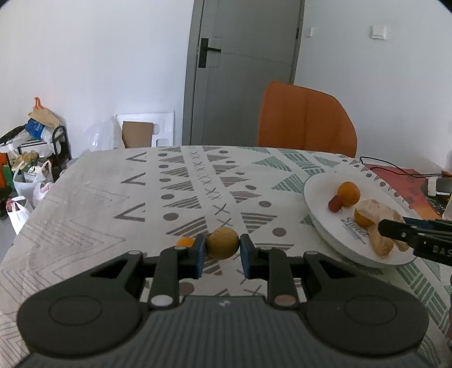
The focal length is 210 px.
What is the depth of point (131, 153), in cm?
39.8
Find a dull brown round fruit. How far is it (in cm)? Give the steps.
Pixel: (223, 242)
Edges: (222, 227), (222, 259)
Size in pixels = 259 - 227 = 32 px
Real size ~ 2.3 cm
Distance = focal length * real size / size in pixels = 210 * 2.3 / 32 = 15.1 cm
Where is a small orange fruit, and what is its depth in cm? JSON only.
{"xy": [347, 189], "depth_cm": 29.6}
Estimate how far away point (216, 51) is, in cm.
132.1
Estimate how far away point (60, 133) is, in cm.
123.7
